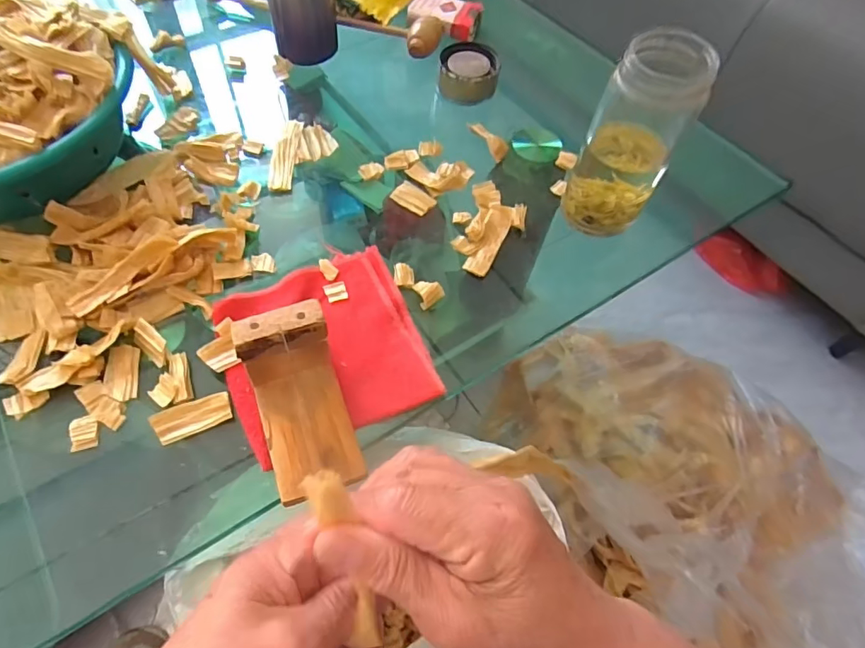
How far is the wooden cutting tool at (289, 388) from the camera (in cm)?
33.6
